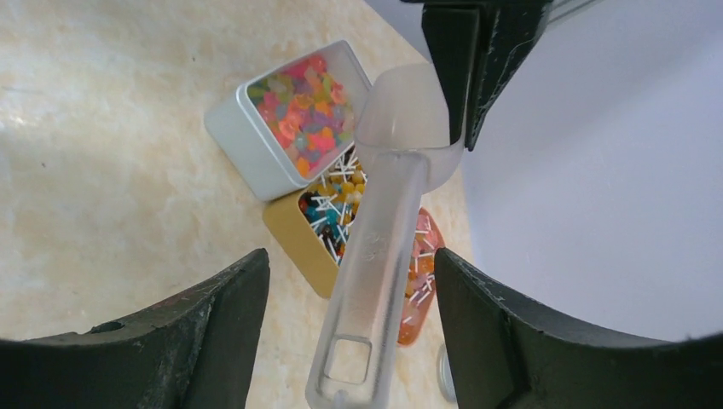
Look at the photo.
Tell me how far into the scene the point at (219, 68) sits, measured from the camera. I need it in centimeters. 35.4 centimeters
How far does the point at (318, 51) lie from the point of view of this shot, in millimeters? 394 millimeters
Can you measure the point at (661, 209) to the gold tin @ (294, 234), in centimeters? 54.3 centimeters
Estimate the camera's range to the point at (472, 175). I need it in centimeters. 75.0 centimeters
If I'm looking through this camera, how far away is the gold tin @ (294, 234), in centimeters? 34.1 centimeters
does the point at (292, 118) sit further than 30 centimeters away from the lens Yes
